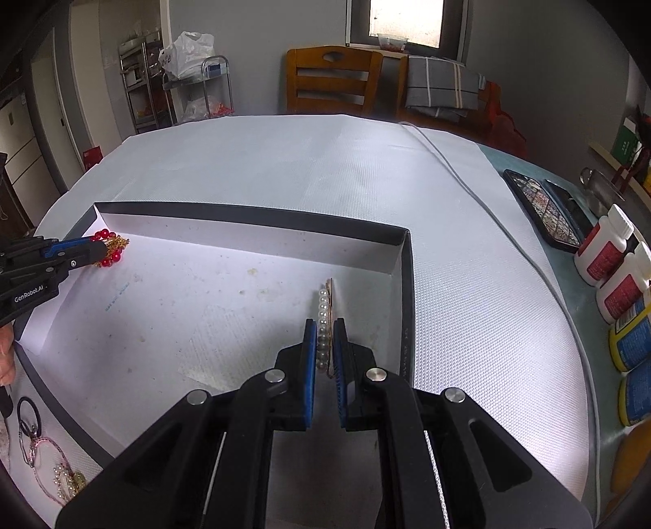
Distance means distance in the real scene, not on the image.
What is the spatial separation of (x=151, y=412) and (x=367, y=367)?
126 mm

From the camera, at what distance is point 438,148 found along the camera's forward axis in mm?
321

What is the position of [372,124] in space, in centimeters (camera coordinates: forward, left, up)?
(37.2, -8.4, 24.3)

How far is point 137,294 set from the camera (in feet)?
0.49

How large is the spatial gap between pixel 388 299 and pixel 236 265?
0.11m

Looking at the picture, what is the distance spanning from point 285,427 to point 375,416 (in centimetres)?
2.6

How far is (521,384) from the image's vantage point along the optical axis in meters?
0.11

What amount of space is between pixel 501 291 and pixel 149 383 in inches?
10.02

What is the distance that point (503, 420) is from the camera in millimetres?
100

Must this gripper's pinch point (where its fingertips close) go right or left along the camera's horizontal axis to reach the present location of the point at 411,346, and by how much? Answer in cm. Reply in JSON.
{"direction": "right", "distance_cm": 3.6}

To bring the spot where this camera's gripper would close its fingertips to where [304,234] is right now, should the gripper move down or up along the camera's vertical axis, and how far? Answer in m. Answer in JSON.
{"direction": "up", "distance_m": 0.057}

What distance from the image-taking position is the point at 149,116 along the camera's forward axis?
1604mm

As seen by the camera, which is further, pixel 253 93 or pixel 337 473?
pixel 253 93

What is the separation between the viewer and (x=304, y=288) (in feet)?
0.52

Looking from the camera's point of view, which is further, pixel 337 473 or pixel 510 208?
pixel 510 208

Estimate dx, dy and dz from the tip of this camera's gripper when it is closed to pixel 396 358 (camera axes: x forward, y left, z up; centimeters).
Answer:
(-1.7, -3.5, -0.8)

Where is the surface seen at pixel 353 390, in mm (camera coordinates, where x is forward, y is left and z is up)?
(69, -9, -38)

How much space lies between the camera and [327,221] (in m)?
0.15

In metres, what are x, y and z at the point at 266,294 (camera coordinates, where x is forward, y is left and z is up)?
(0.156, 0.036, -0.017)

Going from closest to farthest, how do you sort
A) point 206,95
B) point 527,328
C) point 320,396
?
point 320,396, point 527,328, point 206,95

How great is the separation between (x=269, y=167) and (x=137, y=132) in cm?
257.8

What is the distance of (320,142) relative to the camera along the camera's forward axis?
31.4 centimetres

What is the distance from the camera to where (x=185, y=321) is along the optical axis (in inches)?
5.53

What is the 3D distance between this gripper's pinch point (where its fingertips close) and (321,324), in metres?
0.01

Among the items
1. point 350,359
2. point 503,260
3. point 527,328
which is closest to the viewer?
point 350,359

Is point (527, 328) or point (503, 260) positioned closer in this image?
point (527, 328)

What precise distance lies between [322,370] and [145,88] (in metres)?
2.65
